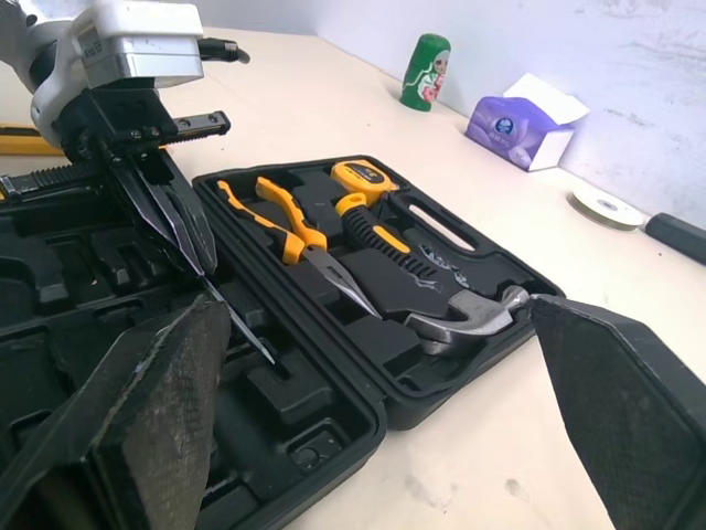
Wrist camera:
Prompt: Tell me if the hammer @ (473, 314) is nearer to the camera than 400 mm. (yes/no)
Response: yes

Prompt: Tell me if the surface at (201, 191) is nearer to the camera than 100 mm. (yes/no)
Response: no

Prompt: Tell me if the surface at (124, 284) is nearer to the camera than 160 mm. (yes/no)
Response: no

Prompt: Tell me if the surface at (370, 414) is nearer to the camera than 100 mm. (yes/no)
Response: no

